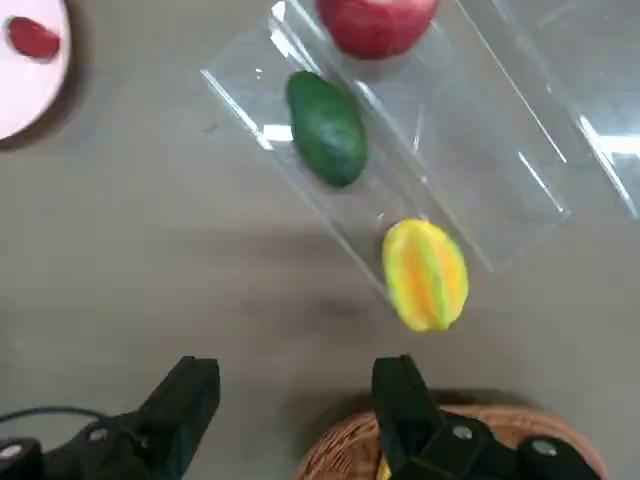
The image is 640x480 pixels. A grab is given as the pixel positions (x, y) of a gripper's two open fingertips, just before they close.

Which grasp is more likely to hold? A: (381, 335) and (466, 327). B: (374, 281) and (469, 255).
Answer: B

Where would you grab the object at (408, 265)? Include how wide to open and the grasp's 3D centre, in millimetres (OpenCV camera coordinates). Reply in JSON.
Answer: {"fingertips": [[374, 284], [471, 262]], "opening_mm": 90, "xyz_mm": [89, 26, 343]}

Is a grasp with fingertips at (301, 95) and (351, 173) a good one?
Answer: No

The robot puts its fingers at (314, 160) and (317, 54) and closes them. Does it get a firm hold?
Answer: No

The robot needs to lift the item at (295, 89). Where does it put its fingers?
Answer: [[279, 141], [371, 117]]

